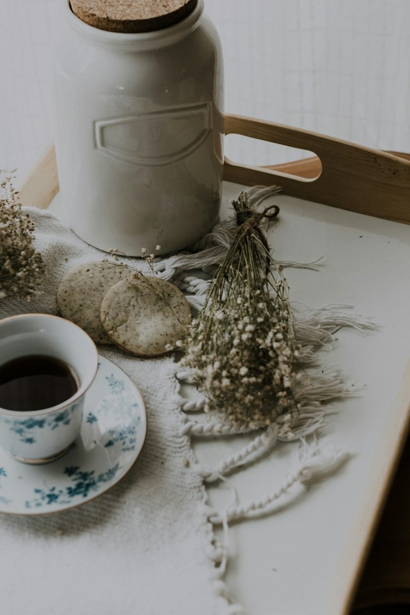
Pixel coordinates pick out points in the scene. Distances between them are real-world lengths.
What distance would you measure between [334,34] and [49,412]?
3.57ft

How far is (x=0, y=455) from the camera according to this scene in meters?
0.77

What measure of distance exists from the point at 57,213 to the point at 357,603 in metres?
0.56

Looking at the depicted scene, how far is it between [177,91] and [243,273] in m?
0.20

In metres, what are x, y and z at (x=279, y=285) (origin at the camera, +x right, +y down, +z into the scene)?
(0.07, -0.02, 0.89)

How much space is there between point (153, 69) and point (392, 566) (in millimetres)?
490

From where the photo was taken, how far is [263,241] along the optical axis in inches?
38.3

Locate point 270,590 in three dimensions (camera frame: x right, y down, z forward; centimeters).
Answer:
(5, 22, 69)

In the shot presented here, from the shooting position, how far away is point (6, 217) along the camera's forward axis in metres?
0.87

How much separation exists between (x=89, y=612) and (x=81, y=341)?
0.22 m

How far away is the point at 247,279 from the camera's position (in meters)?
0.88

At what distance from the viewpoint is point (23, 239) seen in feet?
2.83

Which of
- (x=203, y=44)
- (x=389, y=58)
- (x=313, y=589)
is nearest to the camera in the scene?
(x=313, y=589)

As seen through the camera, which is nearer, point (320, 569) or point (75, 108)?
point (320, 569)

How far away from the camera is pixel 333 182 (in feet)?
3.48

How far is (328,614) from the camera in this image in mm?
656

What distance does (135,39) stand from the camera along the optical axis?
82 cm

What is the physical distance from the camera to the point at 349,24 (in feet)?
5.11

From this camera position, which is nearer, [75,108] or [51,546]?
[51,546]

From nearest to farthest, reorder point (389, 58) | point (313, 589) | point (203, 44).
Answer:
1. point (313, 589)
2. point (203, 44)
3. point (389, 58)

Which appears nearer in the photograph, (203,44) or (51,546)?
(51,546)

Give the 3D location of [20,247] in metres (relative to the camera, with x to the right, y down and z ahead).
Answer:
(-0.18, -0.06, 0.85)

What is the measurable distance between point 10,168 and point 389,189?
3.02ft
